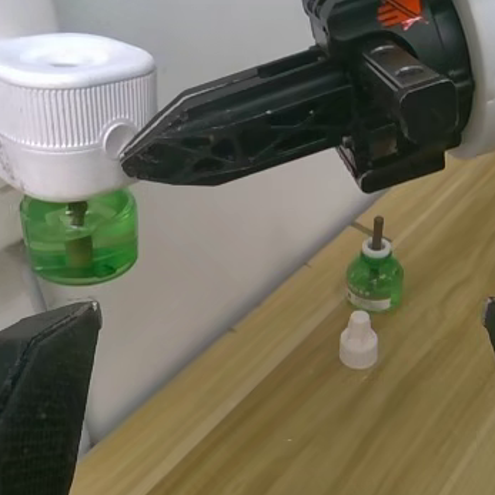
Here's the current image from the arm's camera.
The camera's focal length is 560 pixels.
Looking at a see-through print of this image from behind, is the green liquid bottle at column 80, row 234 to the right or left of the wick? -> right
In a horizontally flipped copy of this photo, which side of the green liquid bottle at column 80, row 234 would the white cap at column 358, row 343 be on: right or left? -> left
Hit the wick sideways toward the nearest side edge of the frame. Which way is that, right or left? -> right
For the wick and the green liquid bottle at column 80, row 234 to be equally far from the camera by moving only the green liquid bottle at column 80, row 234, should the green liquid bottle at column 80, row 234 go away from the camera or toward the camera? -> away from the camera
